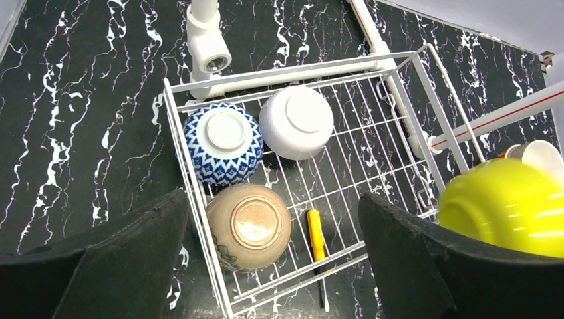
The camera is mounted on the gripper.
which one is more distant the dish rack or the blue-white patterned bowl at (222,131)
dish rack
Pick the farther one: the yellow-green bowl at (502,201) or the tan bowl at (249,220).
tan bowl
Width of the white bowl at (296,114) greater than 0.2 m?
No
